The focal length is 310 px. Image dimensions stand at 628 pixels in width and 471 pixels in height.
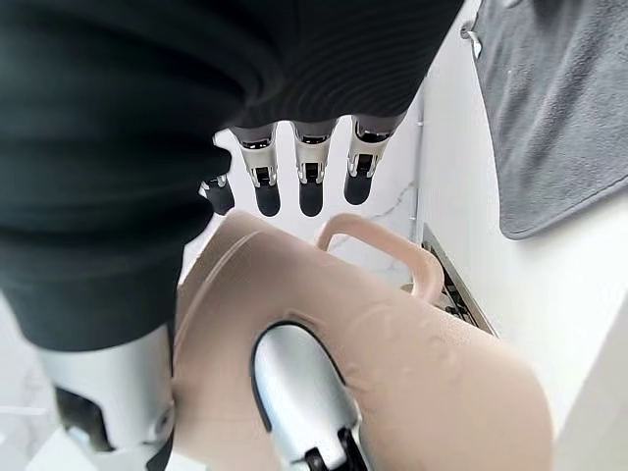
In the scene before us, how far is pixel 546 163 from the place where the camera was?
0.25 meters

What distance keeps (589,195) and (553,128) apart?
67 mm

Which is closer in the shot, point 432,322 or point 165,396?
point 165,396

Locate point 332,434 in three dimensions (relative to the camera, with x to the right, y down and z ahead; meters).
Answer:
(0.008, 0.046, 0.078)

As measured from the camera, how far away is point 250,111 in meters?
0.09

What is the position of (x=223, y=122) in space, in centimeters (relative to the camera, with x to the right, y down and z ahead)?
(-1.5, -2.5, 6.1)

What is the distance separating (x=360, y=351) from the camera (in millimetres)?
108

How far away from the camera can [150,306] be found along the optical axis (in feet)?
0.21

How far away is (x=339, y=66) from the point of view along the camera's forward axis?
71 mm

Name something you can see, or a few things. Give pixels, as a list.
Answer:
- beige mug (392, 352)
- grey cloth (558, 118)

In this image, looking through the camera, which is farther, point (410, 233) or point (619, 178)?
point (410, 233)

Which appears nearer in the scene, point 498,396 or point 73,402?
point 73,402

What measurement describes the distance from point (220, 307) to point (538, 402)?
0.425ft

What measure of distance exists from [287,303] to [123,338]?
53mm

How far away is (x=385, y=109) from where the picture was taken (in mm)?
95

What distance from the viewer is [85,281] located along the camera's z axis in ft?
0.18

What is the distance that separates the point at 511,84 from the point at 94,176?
381mm

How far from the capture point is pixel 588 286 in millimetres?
209
